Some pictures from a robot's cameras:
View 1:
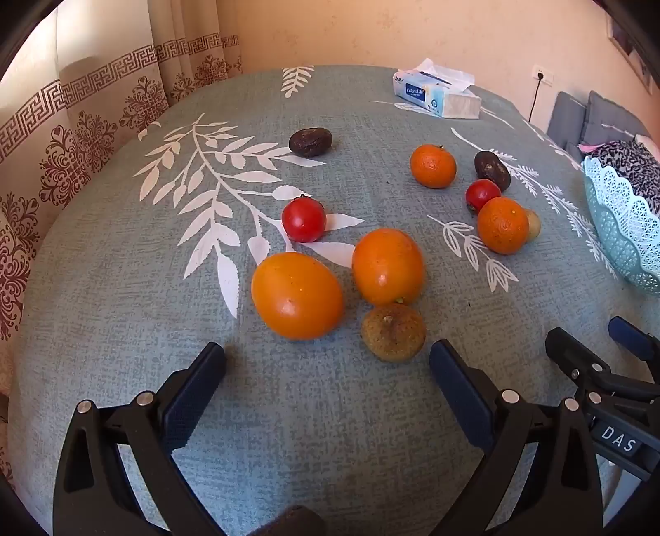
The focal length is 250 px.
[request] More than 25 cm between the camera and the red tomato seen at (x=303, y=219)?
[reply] No
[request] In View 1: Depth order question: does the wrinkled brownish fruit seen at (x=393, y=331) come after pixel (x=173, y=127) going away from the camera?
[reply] No
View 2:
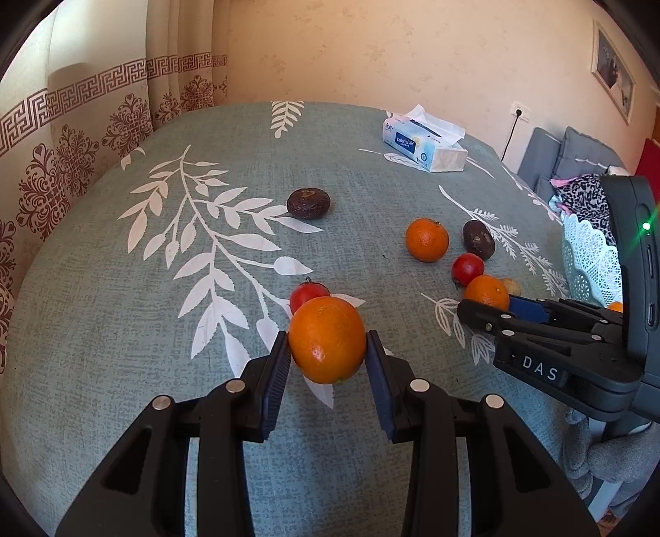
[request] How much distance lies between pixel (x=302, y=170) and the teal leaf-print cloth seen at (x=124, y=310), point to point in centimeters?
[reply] Around 24.0 cm
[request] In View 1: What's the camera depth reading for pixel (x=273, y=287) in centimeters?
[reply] Around 10.1 cm
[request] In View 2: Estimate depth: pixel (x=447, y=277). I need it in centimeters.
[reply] Around 20.2 cm
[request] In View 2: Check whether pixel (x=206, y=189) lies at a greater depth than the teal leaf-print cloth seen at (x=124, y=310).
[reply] Yes
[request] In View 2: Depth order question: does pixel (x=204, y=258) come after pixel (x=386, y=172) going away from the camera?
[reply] No
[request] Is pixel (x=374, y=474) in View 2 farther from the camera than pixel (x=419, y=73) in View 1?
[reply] No
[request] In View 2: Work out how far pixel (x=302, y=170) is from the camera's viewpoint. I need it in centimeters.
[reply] Around 28.6 cm
